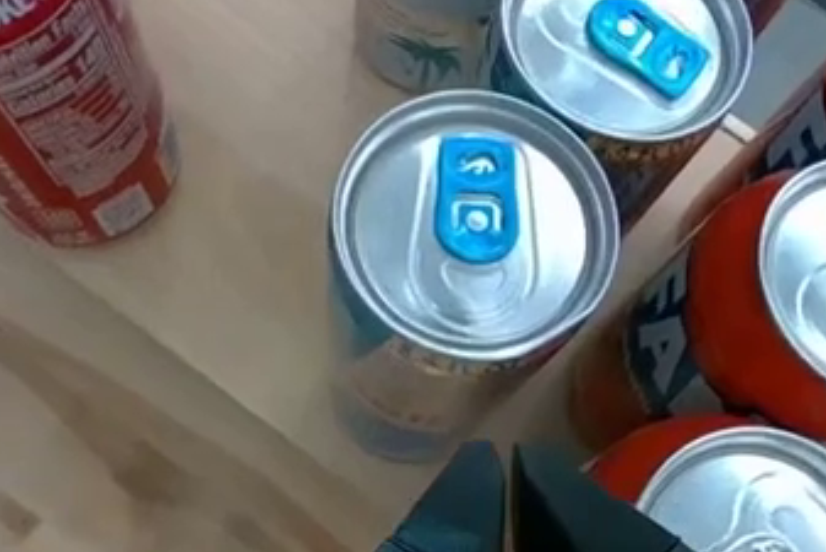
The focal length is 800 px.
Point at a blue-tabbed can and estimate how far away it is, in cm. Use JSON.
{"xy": [476, 229], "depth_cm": 14.0}
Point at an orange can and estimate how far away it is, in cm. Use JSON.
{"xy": [812, 325], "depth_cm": 15.9}
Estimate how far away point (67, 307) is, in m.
0.307
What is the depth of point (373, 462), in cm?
26.1
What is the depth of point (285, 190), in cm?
28.2
